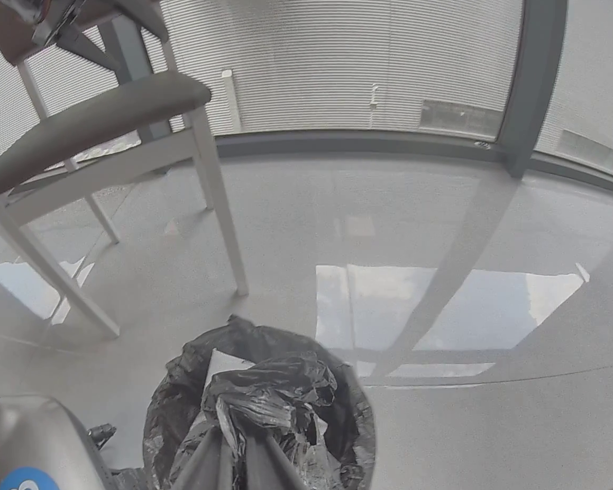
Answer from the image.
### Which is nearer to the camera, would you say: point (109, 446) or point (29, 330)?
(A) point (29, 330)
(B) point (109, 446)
B

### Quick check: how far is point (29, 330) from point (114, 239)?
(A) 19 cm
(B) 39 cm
B

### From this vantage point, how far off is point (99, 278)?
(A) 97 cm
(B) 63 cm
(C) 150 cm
B

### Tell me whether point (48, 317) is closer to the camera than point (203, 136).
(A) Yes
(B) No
B

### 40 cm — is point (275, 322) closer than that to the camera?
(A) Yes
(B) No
B

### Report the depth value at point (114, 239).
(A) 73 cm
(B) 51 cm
A

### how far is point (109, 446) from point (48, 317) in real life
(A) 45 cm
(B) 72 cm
A

